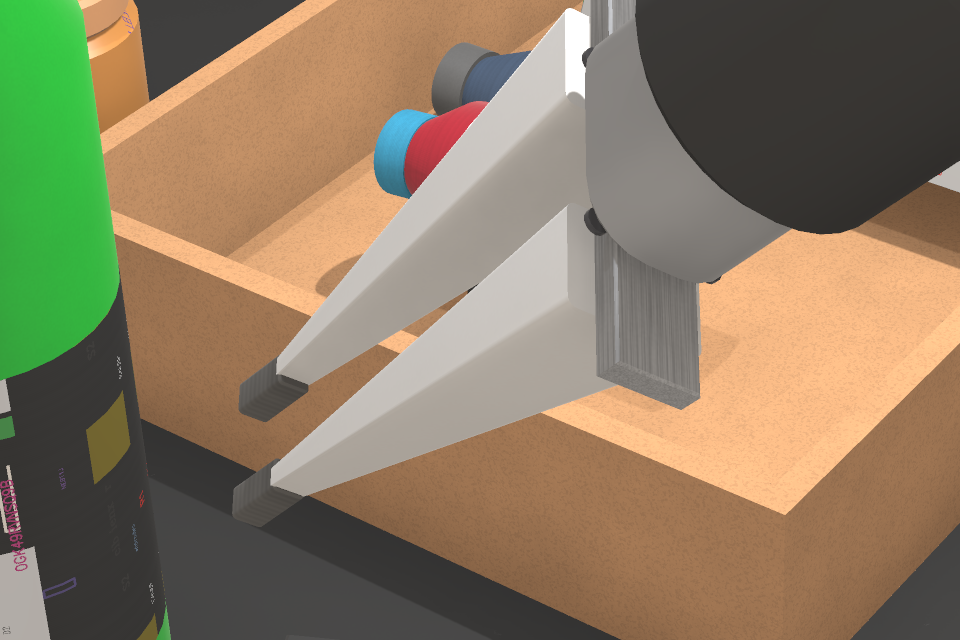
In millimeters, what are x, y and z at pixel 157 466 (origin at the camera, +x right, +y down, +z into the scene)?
(-106, 48, 963)

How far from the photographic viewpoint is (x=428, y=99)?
3.703 ft

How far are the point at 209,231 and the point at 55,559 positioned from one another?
278 millimetres

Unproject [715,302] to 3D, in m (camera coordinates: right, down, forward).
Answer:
(0.082, -0.006, 1.020)

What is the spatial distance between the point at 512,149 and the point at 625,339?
0.184ft

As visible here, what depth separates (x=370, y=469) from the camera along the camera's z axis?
0.565 m

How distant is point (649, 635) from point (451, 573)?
0.237 ft

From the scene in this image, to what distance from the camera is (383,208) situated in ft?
3.536

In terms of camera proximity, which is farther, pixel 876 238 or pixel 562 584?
pixel 876 238

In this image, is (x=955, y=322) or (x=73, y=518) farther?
(x=955, y=322)

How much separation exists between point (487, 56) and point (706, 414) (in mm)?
194

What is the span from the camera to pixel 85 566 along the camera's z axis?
79.0cm

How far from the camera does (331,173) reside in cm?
109.2

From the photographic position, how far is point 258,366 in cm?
92.9

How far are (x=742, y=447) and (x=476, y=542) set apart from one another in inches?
4.06

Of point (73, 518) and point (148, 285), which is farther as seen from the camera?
point (148, 285)

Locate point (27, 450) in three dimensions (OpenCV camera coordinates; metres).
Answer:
(-0.118, 0.034, 0.759)

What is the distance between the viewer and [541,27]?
3.865ft

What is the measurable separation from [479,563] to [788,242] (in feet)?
0.675

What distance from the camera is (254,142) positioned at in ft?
3.436

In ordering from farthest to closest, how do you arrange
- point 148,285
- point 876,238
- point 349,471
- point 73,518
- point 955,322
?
point 876,238, point 148,285, point 955,322, point 73,518, point 349,471

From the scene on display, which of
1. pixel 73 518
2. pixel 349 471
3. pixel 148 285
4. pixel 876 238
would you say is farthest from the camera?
pixel 876 238

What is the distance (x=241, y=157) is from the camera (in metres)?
1.044
